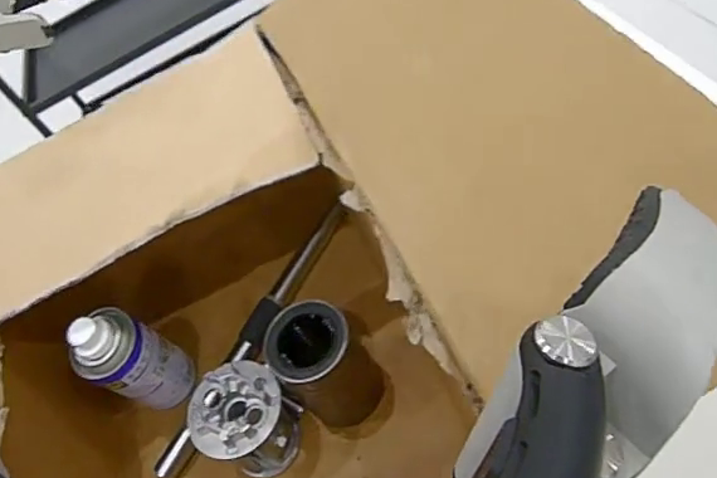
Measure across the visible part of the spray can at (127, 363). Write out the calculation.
Actual size ≈ 4.1 cm
Endpoints: (114, 392), (146, 327)
Apparent size = √((146 - 114)² + (392 - 327)²) = 72 px
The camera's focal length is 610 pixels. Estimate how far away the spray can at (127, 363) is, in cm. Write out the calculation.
Depth = focal length × actual size / apparent size = 610 × 4.1 / 72 = 34.7 cm
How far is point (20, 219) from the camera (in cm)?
36.0
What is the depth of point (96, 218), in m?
0.34
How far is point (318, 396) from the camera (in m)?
0.33
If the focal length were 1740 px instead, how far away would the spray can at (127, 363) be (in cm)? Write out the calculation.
Depth = focal length × actual size / apparent size = 1740 × 4.1 / 72 = 99.1 cm
